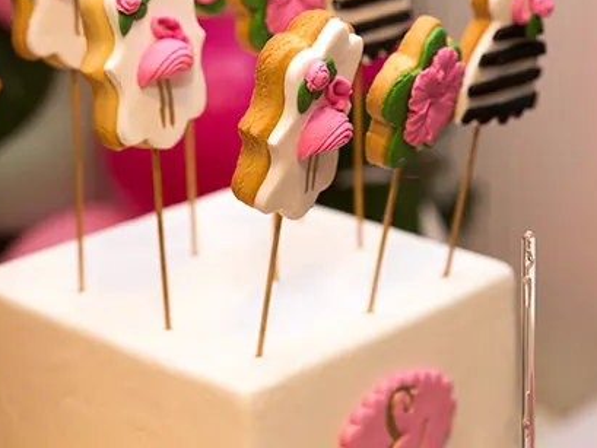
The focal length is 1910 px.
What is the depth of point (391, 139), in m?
0.688
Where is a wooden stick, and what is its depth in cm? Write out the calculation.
Pixel: (79, 170)
Edge pixels: (73, 70), (82, 292)
Span in the image = sqrt((82 - 73)^2 + (292 - 70)^2) = 222 px
Physical span: about 9.0 cm
Distance from the camera = focal length * physical span / span in the image = 1910 * 9.0 / 222 = 77.4 cm
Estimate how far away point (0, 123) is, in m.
1.134
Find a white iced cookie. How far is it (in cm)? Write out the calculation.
Pixel: (298, 116)
Edge pixels: (269, 213), (326, 12)
Span in the image = sqrt((326 - 269)^2 + (213 - 12)^2) = 209 px
Physical span: about 7.2 cm
Distance from the camera = focal length * physical span / span in the image = 1910 * 7.2 / 209 = 65.8 cm
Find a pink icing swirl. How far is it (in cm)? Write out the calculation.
Pixel: (434, 98)
Edge pixels: (415, 146), (453, 48)
Span in the image = sqrt((453 - 415)^2 + (146 - 48)^2) = 105 px
Physical span: about 3.8 cm
Distance from the camera = focal length * physical span / span in the image = 1910 * 3.8 / 105 = 69.1 cm
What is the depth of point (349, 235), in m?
0.825
